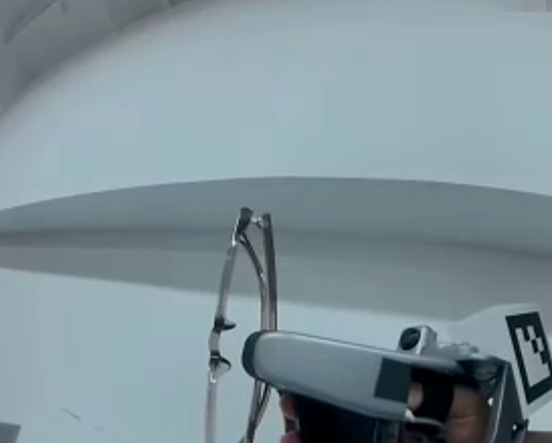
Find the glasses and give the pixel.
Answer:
(219, 336)

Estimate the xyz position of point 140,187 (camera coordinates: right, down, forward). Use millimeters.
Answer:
(-279, -79, 628)

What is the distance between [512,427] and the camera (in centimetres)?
11.0

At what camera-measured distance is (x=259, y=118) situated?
63.9 centimetres

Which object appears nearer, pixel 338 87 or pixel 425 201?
pixel 425 201

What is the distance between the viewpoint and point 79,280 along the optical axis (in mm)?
779

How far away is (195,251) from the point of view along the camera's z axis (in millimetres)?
686

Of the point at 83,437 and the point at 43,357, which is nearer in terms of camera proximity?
the point at 83,437

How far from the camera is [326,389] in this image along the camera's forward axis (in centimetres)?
12.7

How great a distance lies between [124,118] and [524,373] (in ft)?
3.420

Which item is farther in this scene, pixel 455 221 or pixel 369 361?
pixel 455 221

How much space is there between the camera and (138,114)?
2.842 feet

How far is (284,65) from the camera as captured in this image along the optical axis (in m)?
0.770

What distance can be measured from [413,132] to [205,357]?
1.793 feet

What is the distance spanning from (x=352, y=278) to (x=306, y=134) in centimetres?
27.2

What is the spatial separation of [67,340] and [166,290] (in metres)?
0.332

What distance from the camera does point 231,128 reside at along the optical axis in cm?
64.6

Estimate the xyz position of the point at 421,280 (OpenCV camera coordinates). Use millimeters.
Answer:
(252, 93, 487)
